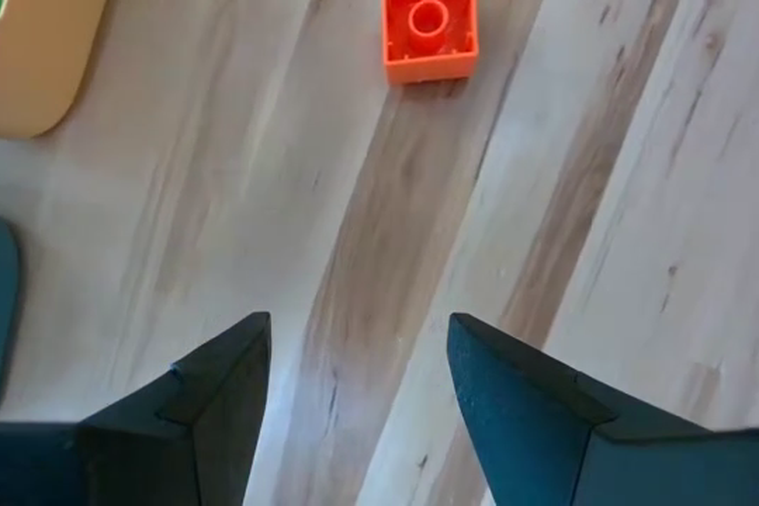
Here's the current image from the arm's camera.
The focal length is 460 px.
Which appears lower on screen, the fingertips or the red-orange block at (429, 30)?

the fingertips

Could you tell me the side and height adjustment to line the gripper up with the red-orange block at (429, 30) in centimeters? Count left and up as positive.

(-2.7, +7.7)

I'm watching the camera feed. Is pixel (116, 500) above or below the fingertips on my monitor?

below

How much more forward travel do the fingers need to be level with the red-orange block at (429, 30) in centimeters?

8.5

